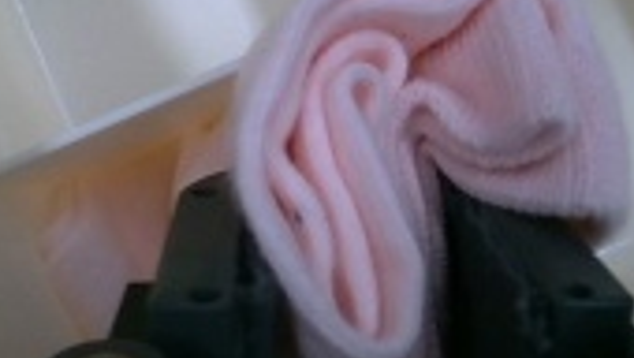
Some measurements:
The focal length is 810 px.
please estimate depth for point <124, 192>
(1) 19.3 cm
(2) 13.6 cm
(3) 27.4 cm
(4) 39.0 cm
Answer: 2
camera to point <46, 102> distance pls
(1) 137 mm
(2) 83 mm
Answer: 1
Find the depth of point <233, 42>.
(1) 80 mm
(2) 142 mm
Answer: 2
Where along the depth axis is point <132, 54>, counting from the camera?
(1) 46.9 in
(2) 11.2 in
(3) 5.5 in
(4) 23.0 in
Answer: 3
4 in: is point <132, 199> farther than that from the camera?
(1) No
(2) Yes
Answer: 2
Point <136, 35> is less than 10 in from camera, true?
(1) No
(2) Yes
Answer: 2
